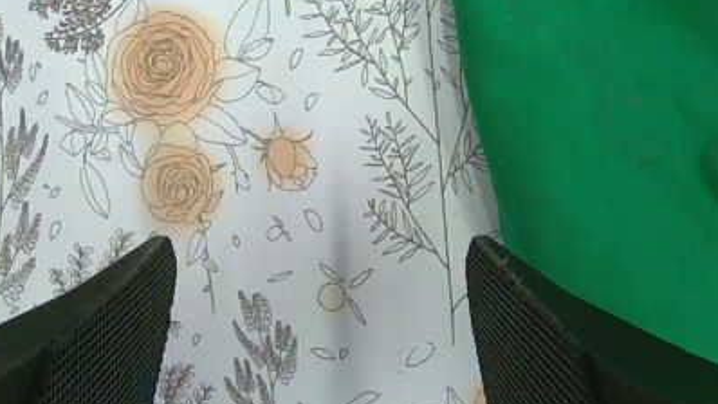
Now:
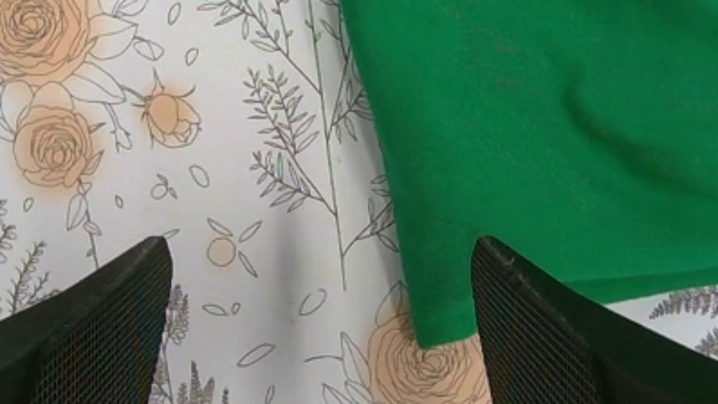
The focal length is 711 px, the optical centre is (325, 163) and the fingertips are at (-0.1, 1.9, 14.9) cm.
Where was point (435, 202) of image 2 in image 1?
[550, 265]
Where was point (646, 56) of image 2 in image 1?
out of view
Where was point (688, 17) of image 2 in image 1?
out of view
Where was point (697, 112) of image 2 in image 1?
out of view
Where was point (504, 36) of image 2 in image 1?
[634, 93]
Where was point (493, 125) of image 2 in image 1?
[618, 186]
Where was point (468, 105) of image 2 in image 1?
[590, 162]
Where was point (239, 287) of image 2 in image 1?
[347, 333]
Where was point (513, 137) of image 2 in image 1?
[640, 201]
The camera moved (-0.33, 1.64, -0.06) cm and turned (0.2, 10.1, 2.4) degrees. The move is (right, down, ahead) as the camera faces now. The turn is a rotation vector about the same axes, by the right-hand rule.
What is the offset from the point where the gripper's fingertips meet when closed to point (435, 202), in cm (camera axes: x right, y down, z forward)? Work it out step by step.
Same point in image 1: (550, 265)
Lens distortion: small
Corrected for the turn = (550, 265) rotated by (-0.2, -10.1, -2.4) degrees = (422, 257)
Shift in y = 257 − 202 = 55 px
Pixels from centre = 257 − 163 = 94 px
Depth = (focal length × move down − pixels from centre × move ahead) ÷ shift = (711 × 1.64 − 94 × (-0.06)) ÷ 55 = (1166.04 − (-5.64)) ÷ 55 = 1171.68 ÷ 55 = 21.3 cm
Right of the camera = (x − centre x) × depth ÷ focal length = (435 − 325) × 21.3 ÷ 711 = 3.3 cm
Down from the camera = (y − centre y) × depth ÷ focal length = (202 − 163) × 21.3 ÷ 711 = 1.2 cm
From the fingertips = (right, down, depth) − fingertips = (3.3, 1.2, 21.3) − (-0.1, 1.9, 14.9) = (3.4, -0.7, 6.4) cm
Between the fingers? no
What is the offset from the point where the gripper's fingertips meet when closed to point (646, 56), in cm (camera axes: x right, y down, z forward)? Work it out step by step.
Same point in image 1: out of view, so can't triangulate
Depth ≈ 21.7 cm
Right of the camera = (x − centre x) × depth ÷ focal length = (646 − 325) × 21.7 ÷ 711 = 9.8 cm
Down from the camera = (y − centre y) × depth ÷ focal length = (56 − 163) × 21.7 ÷ 711 = -3.3 cm
From the fingertips = (right, down, depth) − fingertips = (9.8, -3.3, 21.7) − (-0.1, 1.9, 14.9) = (9.9, -5.2, 6.8) cm
Between the fingers? no
